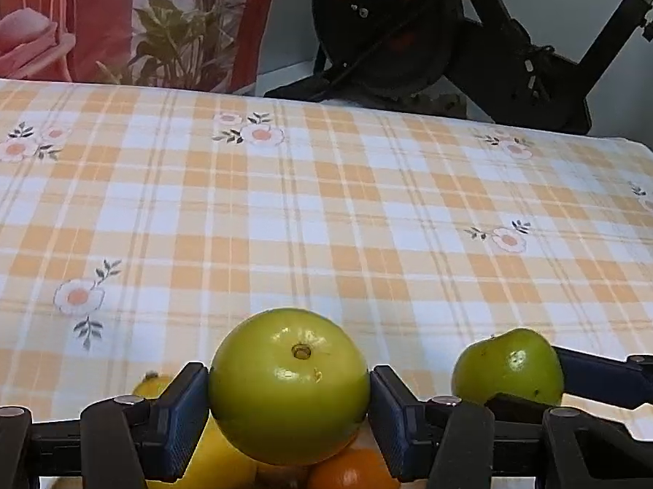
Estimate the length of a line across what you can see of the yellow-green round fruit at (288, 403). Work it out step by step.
Physical span ≈ 4.4 cm
Edge pixels: (288, 308), (288, 465)
Span in pixels = 465 − 308 = 157 px
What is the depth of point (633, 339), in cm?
34.5
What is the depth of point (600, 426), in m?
0.085
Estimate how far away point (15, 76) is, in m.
0.622
